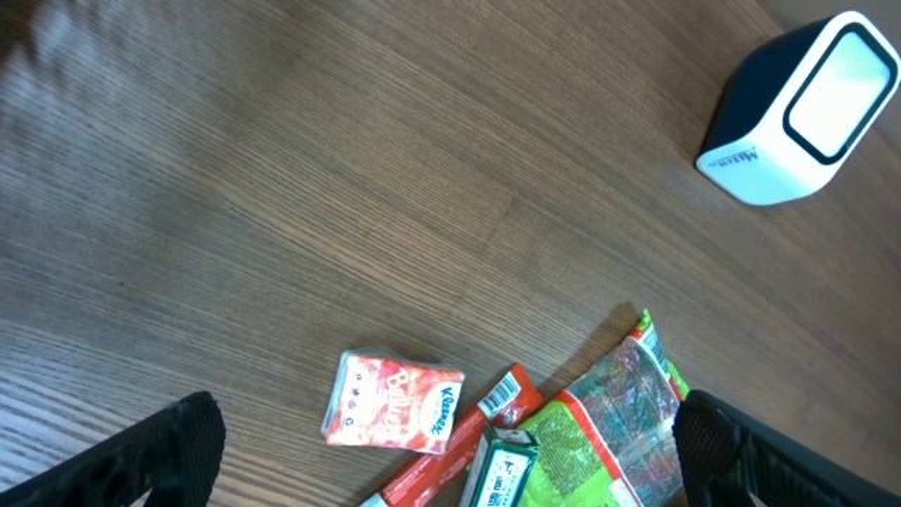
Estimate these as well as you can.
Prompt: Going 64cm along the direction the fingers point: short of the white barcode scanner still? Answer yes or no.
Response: no

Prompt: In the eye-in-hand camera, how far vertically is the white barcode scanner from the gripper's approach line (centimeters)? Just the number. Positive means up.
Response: 3.8

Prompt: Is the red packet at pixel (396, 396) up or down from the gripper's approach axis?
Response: down

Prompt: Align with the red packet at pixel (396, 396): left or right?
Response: left

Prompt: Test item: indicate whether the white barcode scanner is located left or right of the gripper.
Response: right

